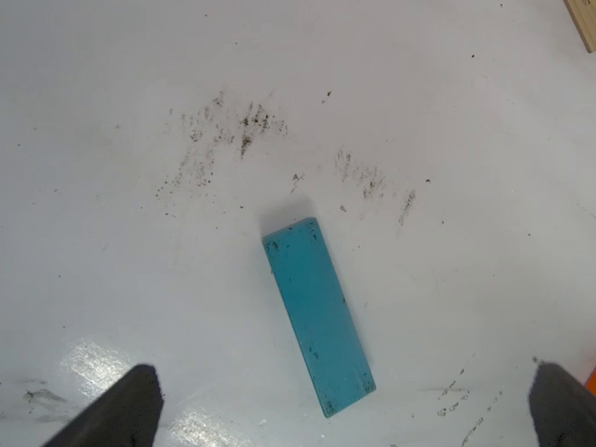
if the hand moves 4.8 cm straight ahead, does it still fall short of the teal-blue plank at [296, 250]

yep

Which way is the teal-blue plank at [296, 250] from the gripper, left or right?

left

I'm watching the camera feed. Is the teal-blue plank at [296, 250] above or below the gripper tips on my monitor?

above

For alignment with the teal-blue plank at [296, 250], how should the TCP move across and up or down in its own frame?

2.6 cm left / 3.6 cm down

